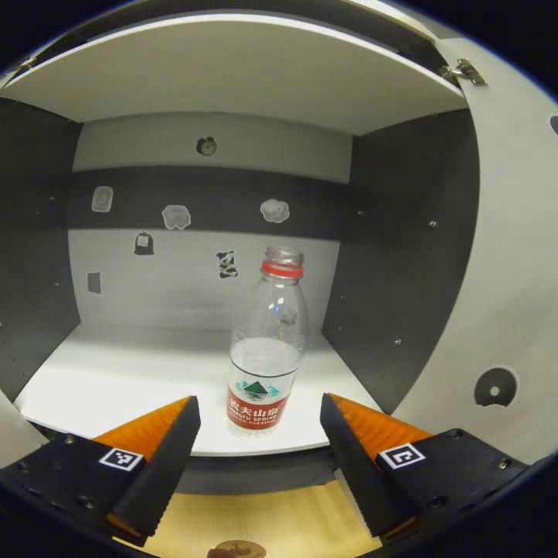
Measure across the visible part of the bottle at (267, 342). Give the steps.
Actual span ~ 5.8 cm
Edge pixels: (231, 336), (304, 348)
Span in pixels = sqrt((304 - 231)**2 + (348 - 336)**2) = 74 px
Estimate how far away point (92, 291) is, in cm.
38.4
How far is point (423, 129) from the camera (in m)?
0.191
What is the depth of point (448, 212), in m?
0.184
